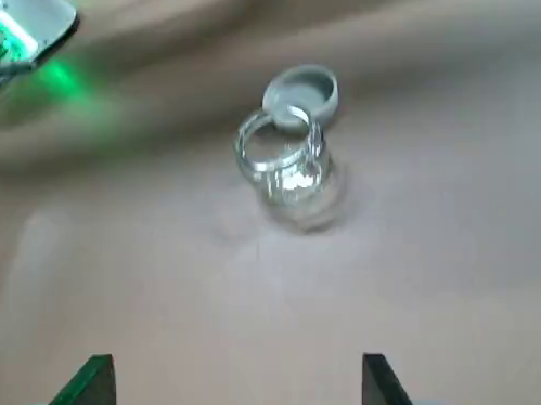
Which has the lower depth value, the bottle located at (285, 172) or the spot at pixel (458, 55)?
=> bottle located at (285, 172)
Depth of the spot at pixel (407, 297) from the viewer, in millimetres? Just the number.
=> 327
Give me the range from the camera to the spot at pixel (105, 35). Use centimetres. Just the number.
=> 73.5
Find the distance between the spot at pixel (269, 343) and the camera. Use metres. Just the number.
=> 0.342
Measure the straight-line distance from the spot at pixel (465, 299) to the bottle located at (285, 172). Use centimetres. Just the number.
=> 18.1
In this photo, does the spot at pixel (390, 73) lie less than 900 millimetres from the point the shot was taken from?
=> yes
